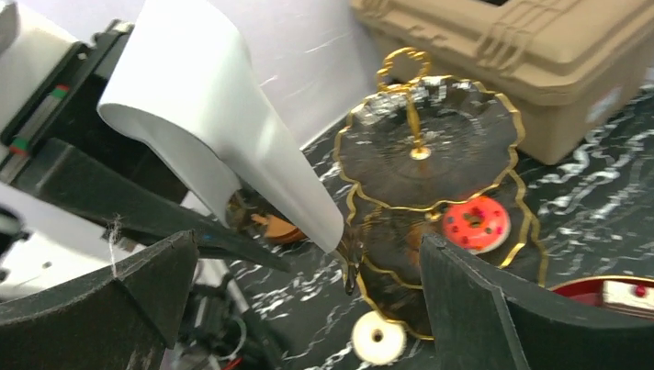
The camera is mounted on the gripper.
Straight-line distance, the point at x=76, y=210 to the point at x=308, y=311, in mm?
493 millimetres
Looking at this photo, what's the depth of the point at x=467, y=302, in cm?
9.9 centimetres
